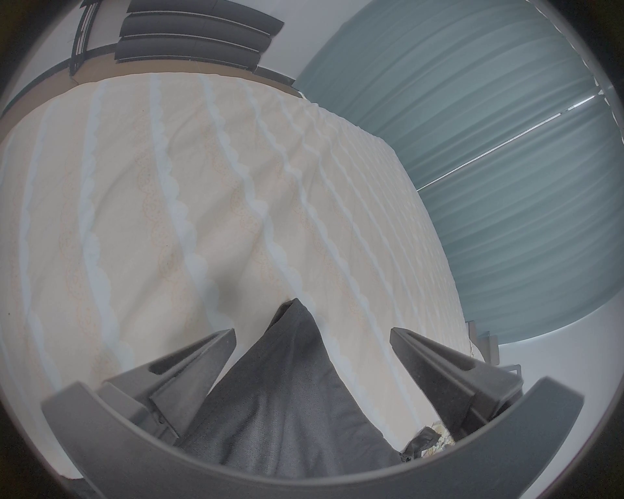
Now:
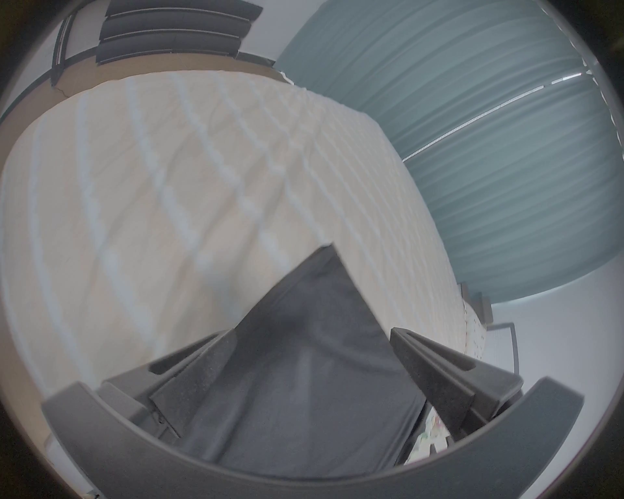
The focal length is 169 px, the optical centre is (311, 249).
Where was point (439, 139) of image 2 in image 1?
[456, 169]
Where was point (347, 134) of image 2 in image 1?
[361, 160]
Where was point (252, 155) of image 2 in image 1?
[219, 184]
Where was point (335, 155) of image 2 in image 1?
[344, 185]
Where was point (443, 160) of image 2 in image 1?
[459, 192]
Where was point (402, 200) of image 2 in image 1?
[418, 239]
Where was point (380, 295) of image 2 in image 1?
[383, 374]
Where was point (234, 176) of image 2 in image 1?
[182, 219]
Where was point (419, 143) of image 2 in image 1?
[435, 172]
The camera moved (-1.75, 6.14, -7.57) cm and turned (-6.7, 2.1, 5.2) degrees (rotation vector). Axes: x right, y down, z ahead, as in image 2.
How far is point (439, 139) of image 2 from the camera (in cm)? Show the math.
In image 1: (456, 169)
Lens distortion: too large to triangulate
Estimated depth ≈ 90.9 cm
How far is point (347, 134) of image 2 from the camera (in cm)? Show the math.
In image 1: (361, 160)
Lens distortion: too large to triangulate
Estimated depth ≈ 46.6 cm
